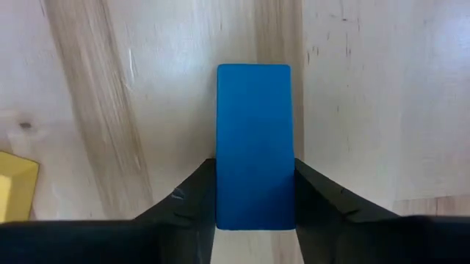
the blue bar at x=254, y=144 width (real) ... 0.029 meters.
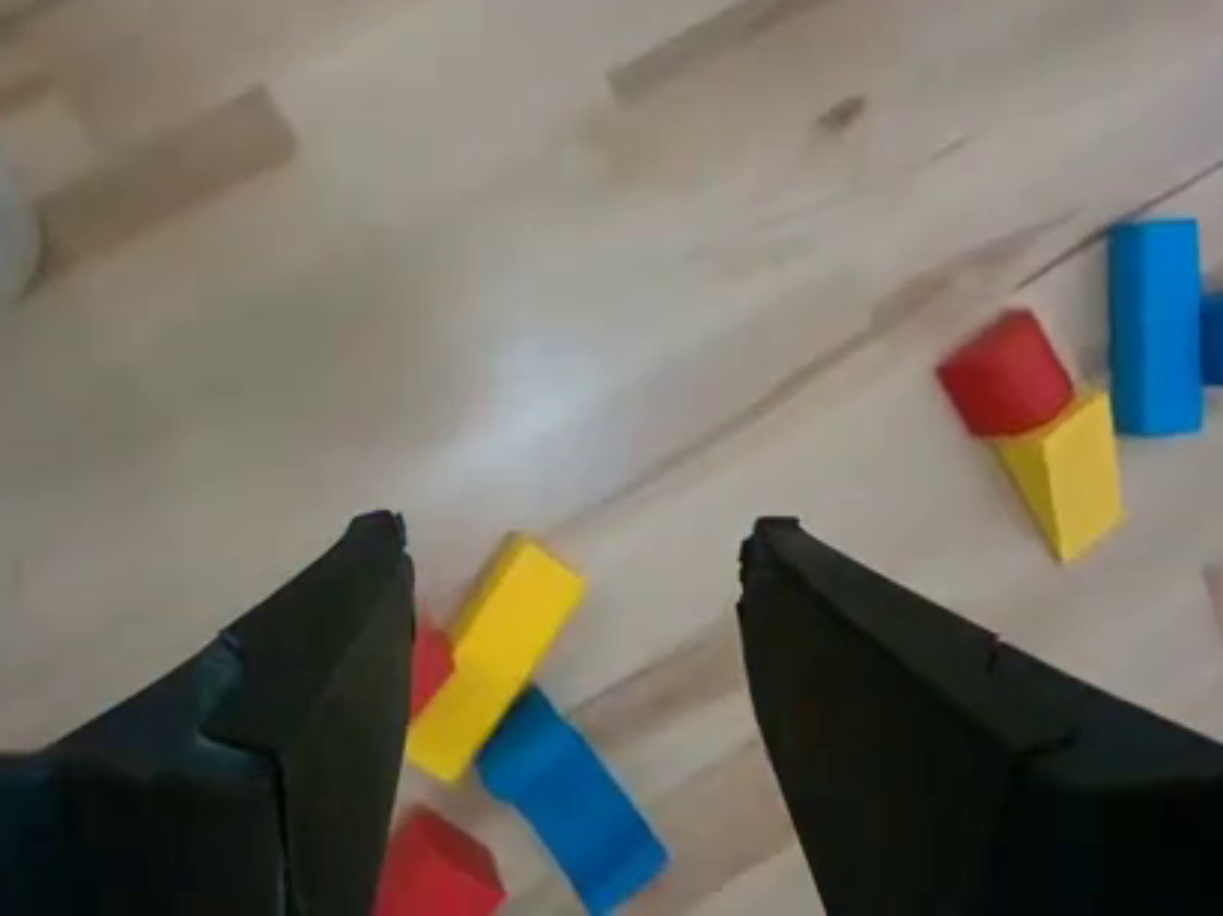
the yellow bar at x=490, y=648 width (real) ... 0.028 meters.
